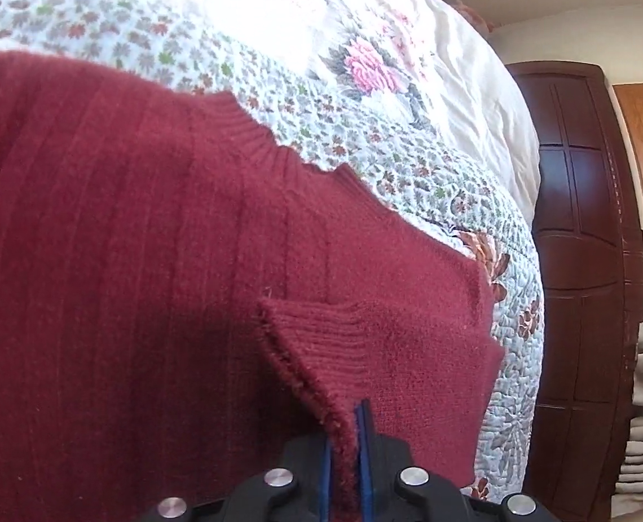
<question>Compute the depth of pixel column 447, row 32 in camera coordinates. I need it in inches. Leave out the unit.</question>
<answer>29.7</answer>
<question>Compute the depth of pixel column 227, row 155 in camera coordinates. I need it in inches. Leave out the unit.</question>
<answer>6.2</answer>
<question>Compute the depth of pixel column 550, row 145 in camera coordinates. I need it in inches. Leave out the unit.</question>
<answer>39.6</answer>
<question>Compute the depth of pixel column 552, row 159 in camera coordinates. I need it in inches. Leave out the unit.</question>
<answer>39.0</answer>
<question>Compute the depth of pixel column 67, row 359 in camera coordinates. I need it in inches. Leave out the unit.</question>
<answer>3.3</answer>
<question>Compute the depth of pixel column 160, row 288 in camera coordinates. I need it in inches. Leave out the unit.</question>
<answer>4.3</answer>
